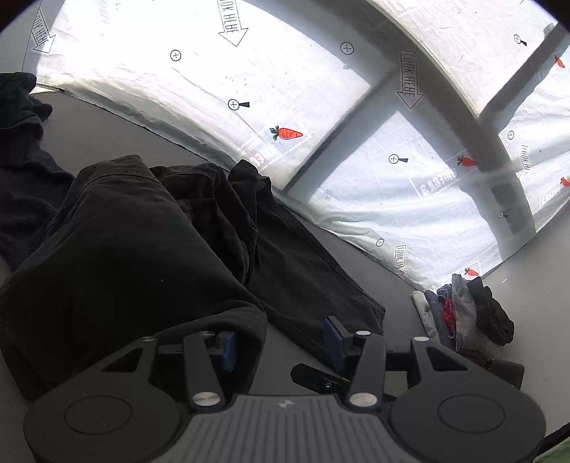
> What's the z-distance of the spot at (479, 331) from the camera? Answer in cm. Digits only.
55.6
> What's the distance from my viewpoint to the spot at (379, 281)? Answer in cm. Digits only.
72.7
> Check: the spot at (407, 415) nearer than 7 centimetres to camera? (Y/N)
Y
